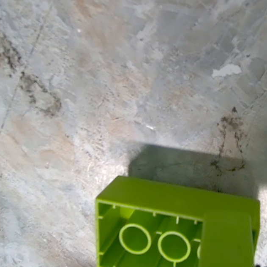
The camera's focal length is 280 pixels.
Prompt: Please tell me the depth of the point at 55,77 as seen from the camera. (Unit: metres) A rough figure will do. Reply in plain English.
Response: It's about 0.14 m away.

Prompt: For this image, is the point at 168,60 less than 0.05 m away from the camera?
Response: no

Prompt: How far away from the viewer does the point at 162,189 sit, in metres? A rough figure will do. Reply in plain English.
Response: That's 0.12 m.

